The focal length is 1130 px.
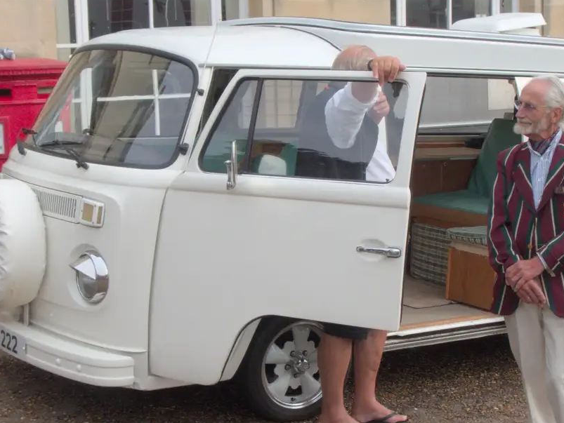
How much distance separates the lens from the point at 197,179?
5022mm

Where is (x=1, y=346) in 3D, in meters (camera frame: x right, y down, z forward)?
(-1.37, 0.66, 5.48)

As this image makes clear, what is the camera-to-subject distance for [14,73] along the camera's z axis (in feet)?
25.8

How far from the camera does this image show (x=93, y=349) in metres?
5.07

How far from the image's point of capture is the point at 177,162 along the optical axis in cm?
506

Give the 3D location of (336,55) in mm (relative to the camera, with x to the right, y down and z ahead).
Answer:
(251, -728, 5257)

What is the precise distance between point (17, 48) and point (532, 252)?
17.9 feet

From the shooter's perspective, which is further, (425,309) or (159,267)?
(425,309)

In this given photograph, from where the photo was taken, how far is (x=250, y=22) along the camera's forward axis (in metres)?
5.85

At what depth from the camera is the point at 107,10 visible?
9713mm

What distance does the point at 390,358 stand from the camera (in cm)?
675

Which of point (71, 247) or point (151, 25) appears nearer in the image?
point (71, 247)

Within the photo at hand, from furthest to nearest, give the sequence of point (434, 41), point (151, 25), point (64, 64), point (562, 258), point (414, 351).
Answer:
point (151, 25) > point (64, 64) > point (414, 351) > point (434, 41) > point (562, 258)

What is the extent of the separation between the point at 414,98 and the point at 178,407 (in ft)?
6.35

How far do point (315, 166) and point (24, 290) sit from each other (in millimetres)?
1463

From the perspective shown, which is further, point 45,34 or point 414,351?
point 45,34

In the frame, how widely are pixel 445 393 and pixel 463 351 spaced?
0.91 m

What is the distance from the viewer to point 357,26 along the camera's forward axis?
5418 mm

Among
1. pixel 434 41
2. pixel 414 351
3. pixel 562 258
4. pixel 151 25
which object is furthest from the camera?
pixel 151 25

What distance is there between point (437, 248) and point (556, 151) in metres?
2.35

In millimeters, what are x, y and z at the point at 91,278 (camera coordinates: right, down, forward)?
(-851, 298, 5022)

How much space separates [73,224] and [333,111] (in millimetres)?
1287

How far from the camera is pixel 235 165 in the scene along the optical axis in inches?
195
